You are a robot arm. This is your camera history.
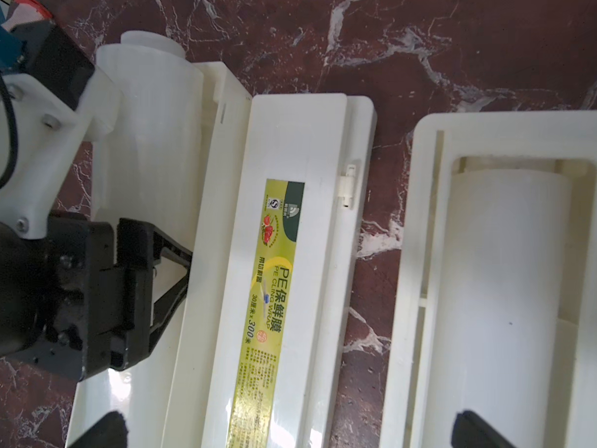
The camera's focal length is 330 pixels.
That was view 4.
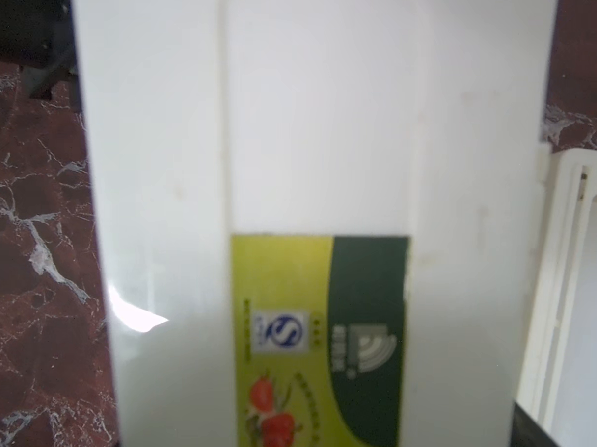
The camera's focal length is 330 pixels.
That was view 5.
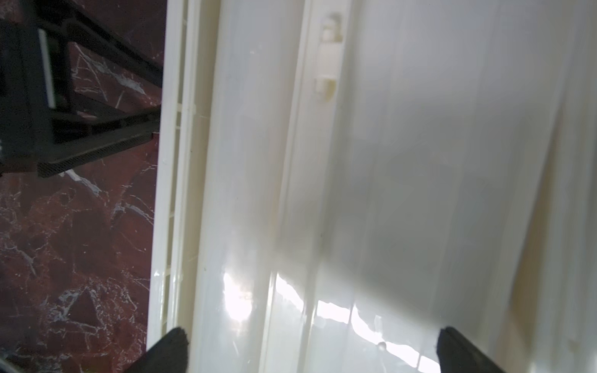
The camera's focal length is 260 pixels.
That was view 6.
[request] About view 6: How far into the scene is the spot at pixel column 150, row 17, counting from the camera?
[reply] 9.0 in.
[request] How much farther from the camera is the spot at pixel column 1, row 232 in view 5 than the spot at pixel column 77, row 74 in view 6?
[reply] 2.7 in.
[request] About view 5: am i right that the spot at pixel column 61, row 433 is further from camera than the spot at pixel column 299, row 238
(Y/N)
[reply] Y.
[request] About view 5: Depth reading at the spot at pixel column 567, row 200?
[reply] 6.1 in.
